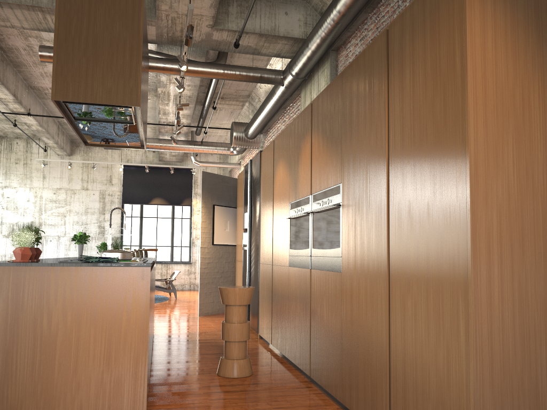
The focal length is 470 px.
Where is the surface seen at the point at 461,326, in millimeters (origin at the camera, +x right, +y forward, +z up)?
(990, 2496, -563)

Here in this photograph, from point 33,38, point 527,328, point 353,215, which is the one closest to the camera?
point 527,328

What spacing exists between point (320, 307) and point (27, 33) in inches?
298

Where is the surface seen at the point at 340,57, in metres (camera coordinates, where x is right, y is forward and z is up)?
(0.97, 6.88, 2.37)

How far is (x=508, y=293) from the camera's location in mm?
2471

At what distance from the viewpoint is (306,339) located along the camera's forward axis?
510 cm

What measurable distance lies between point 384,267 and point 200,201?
48.0 feet

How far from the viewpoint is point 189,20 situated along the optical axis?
506 centimetres

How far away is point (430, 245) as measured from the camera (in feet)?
9.18

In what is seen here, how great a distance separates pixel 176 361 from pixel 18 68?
7.89 meters

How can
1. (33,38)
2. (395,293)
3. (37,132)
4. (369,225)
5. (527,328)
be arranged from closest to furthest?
1. (527,328)
2. (395,293)
3. (369,225)
4. (33,38)
5. (37,132)

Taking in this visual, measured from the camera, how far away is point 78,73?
3696mm

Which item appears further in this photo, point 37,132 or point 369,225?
point 37,132

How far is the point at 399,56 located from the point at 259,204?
464cm

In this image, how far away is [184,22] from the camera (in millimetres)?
6834

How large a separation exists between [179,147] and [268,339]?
7.87m

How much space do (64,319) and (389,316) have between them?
7.74 feet

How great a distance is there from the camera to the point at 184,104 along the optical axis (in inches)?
298

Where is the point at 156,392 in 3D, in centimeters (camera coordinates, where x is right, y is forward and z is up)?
(-113, 457, -166)

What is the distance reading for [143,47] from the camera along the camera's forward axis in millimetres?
3980

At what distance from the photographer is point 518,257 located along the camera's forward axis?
250 cm

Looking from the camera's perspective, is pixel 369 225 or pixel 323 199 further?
pixel 323 199
